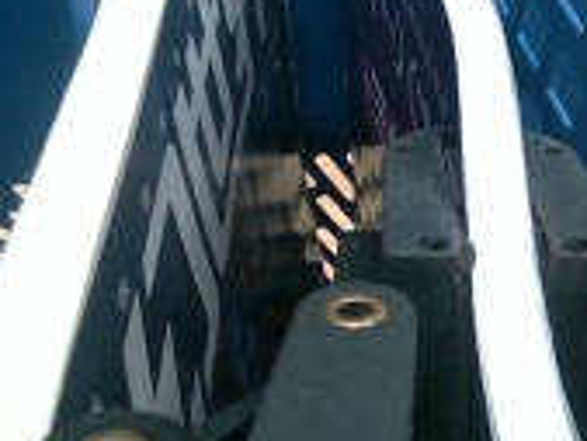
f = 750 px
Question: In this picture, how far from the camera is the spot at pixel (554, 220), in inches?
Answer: approximately 3.1 in

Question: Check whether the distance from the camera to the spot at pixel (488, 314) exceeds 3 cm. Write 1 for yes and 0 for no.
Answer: 1

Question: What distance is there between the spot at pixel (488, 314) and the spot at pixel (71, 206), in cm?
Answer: approximately 4.0 cm

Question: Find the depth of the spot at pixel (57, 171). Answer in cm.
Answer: approximately 7.4 cm

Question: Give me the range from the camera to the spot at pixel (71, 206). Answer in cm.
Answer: approximately 7.2 cm

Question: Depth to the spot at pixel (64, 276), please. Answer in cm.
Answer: approximately 6.9 cm

